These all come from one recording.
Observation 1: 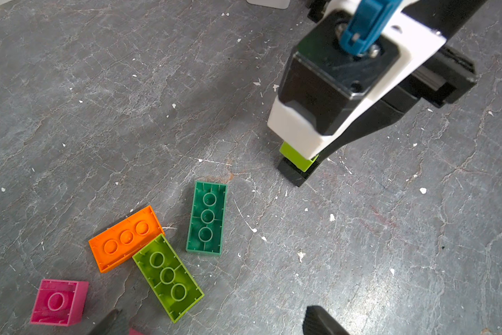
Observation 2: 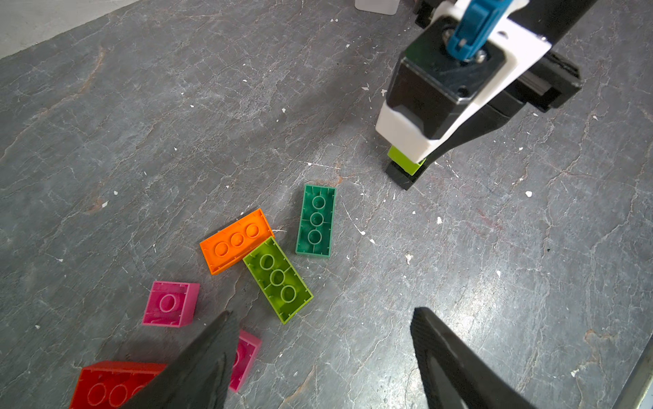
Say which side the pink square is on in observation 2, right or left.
left
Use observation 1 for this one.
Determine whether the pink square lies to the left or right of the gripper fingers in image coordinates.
left
